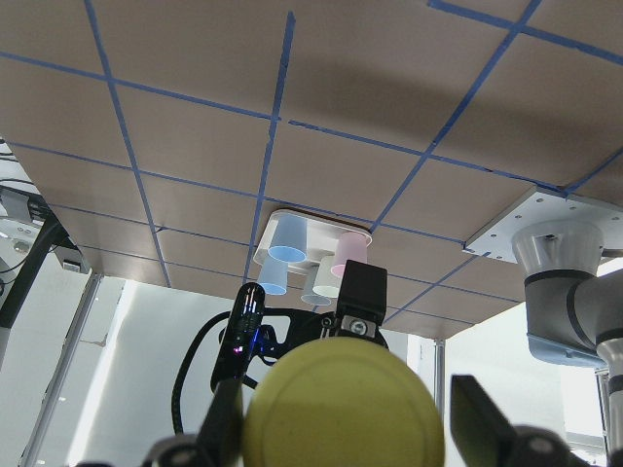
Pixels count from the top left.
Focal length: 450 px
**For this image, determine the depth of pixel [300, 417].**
5.8 inches.

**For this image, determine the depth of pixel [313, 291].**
43.1 inches.

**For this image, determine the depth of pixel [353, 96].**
24.1 inches.

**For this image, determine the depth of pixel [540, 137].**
24.9 inches.

